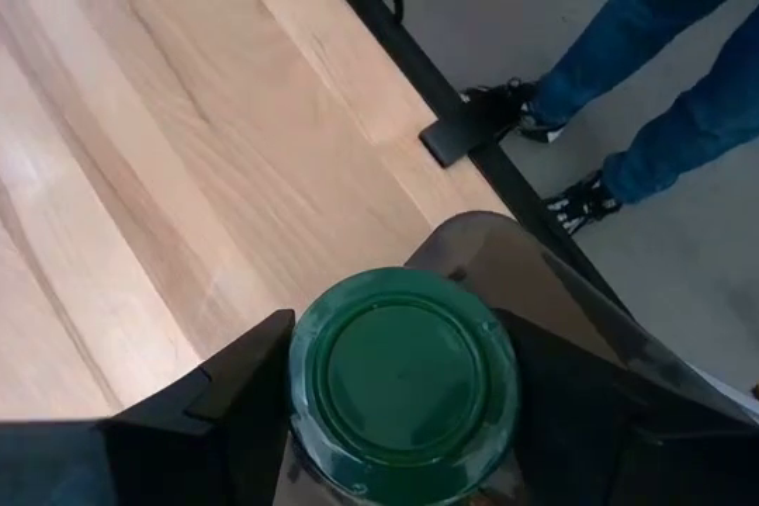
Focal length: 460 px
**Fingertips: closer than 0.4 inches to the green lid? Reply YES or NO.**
NO

